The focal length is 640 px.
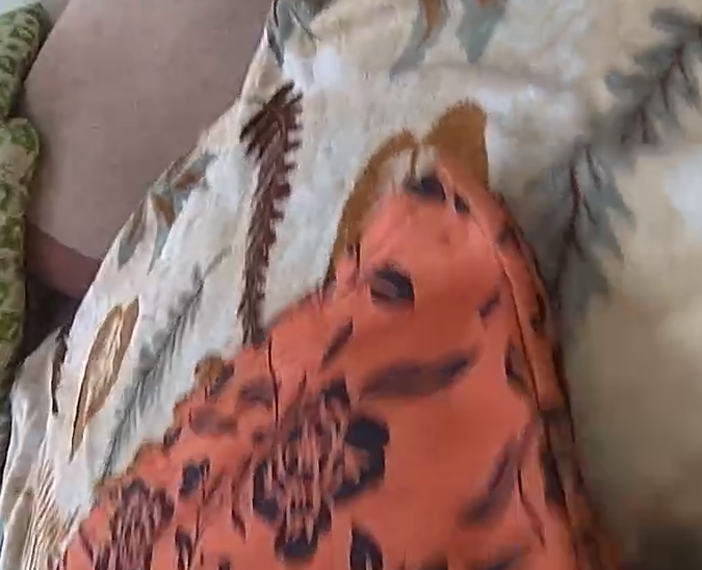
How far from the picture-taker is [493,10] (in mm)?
337

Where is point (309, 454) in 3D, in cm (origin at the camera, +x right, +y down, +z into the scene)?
(-1.7, 6.7, 24.8)

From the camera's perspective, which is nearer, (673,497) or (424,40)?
(673,497)

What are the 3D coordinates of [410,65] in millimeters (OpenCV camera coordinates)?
(36, -137, 377)

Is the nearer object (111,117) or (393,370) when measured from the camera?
(393,370)

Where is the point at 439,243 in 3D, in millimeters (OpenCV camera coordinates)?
(35, -17, 254)

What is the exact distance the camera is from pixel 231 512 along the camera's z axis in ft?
0.92

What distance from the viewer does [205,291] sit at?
18.49 inches

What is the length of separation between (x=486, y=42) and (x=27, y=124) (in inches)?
19.67

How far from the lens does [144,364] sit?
50.6cm

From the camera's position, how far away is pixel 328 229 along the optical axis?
0.38 m

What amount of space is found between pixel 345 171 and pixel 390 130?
3.9 cm

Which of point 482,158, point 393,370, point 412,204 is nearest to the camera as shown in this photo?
point 393,370

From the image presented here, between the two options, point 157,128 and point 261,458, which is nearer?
point 261,458

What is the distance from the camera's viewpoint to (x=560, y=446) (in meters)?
0.17

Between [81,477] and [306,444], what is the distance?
1.230ft

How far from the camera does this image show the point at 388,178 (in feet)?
1.16

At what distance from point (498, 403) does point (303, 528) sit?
3.72 inches

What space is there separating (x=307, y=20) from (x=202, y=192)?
176 millimetres

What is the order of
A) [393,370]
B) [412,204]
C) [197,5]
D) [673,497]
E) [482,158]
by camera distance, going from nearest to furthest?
1. [673,497]
2. [393,370]
3. [412,204]
4. [482,158]
5. [197,5]

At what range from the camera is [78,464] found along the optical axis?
1.792 ft

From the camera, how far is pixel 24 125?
1.995 ft

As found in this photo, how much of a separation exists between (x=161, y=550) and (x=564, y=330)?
9.58 inches
